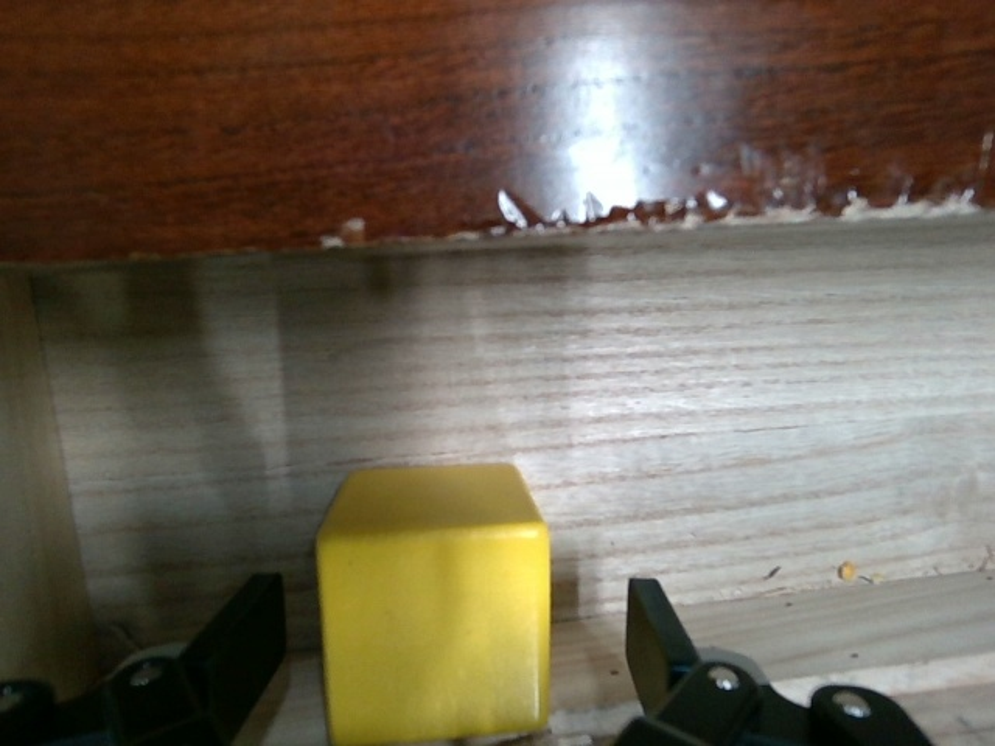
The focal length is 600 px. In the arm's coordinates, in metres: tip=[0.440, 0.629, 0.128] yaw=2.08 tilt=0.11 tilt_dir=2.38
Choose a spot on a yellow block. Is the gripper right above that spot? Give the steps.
Yellow block: pixel (432, 552)
Spot straight below the gripper: (461, 594)
Gap right in the picture ≈ -0.007 m
Gap up in the picture ≈ 0.026 m
Picture right, in the arm's axes = (cos(yaw), sin(yaw)) = (cos(2.08), sin(2.08)) = (-0.487, 0.873)
Picture up, in the arm's axes = (-sin(yaw), cos(yaw)) = (-0.873, -0.487)
Move = gap right * picture right + gap up * picture up = -0.007 * (-0.487, 0.873) + 0.026 * (-0.873, -0.487) = (-0.019, -0.019) m
New position = tip + move = (0.440, 0.629) + (-0.019, -0.019) = (0.421, 0.610) m
Length of the move = sqrt((-0.019)^2 + (-0.019)^2) = 0.027 m
Lined up (within 0.02 m)? 0.027 >= 0.02, so no
